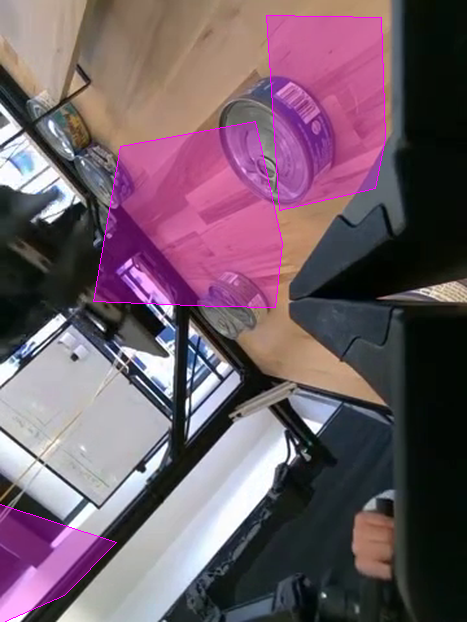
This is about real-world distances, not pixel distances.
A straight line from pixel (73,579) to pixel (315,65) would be 0.779 m long.
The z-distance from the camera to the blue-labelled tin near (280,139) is 0.293 m.
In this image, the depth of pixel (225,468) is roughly 2.731 m.
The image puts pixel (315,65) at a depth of 0.274 m.
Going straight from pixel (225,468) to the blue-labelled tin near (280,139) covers 2.702 m.
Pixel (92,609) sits 2.080 m from the camera.
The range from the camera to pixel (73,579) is 0.662 m.
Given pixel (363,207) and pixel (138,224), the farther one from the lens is pixel (138,224).
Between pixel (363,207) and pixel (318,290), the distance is 0.023 m.
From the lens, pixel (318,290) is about 0.088 m away.
